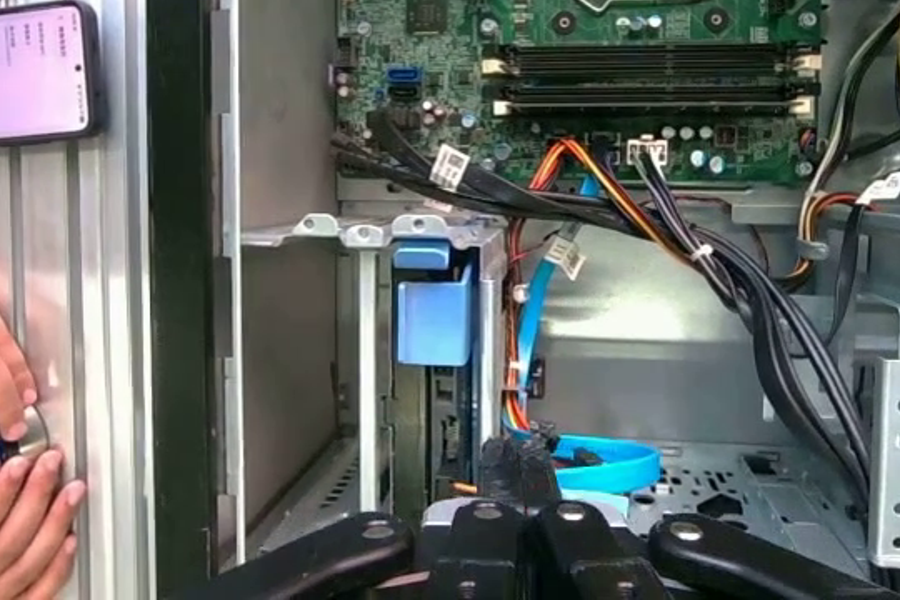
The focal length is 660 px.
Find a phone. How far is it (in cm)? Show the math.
Position in the image: (19, 65)
Edge pixels: (15, 7), (24, 141)
Apparent size = √((24 - 15)² + (141 - 7)²) = 134 px
Actual size ≈ 7.9 cm
Distance = focal length × actual size / apparent size = 660 × 7.9 / 134 = 38.9 cm
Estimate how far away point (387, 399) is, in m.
0.22
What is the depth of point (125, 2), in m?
0.39
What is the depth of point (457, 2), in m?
0.34
